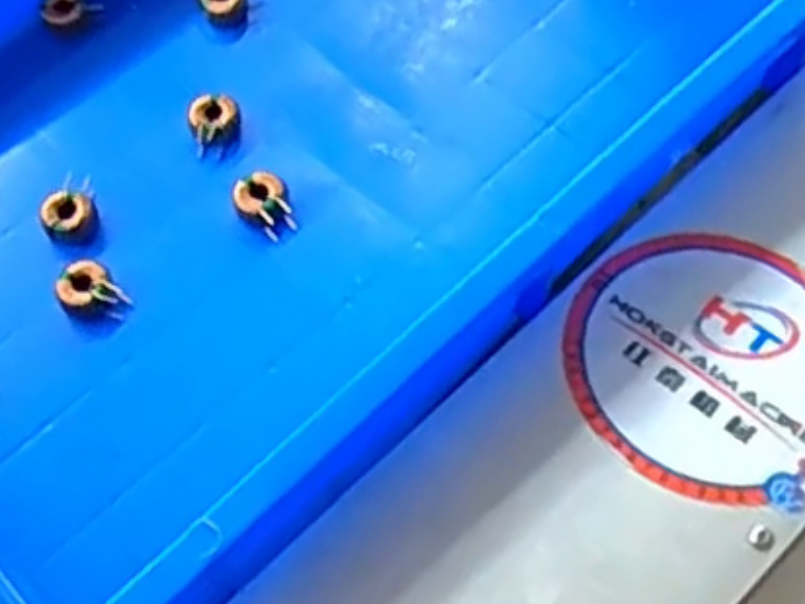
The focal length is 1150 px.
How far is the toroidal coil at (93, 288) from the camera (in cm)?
45.7
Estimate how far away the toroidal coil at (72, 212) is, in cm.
47.7
